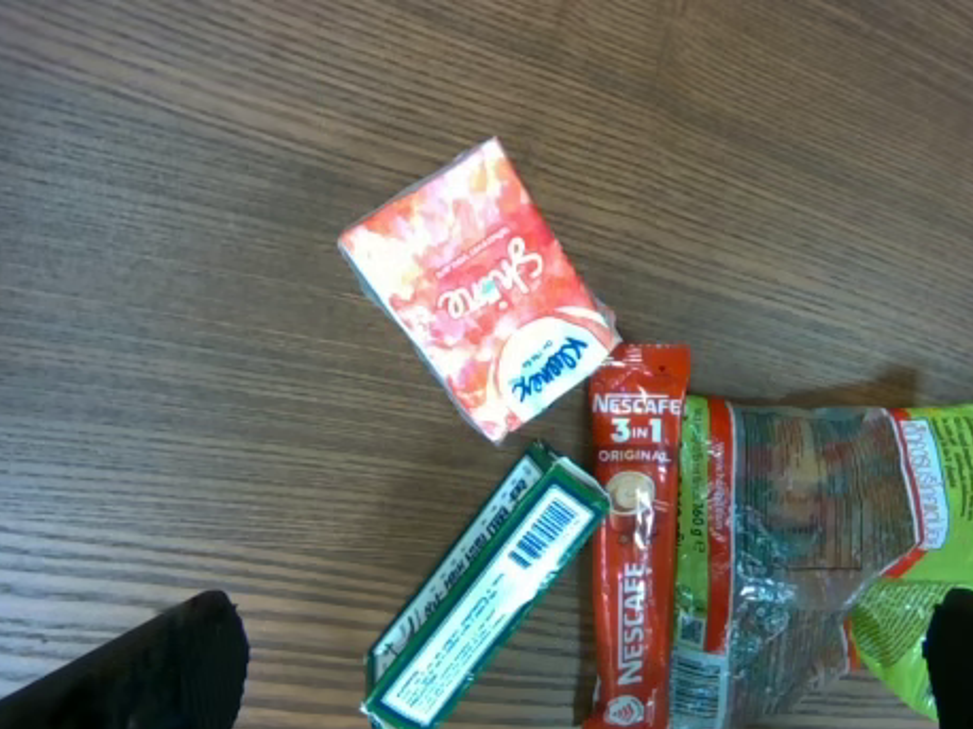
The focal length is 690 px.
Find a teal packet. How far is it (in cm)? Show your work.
Location: (542, 511)
Edges: (374, 726), (578, 468)
Size in the image = sqrt((578 - 374)^2 + (726 - 468)^2) = 329 px
Real size ≈ 9.9 cm
Distance = focal length * real size / size in the image = 690 * 9.9 / 329 = 20.8 cm
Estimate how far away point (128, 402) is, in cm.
19.5
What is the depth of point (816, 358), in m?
0.272
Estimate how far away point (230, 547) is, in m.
0.212
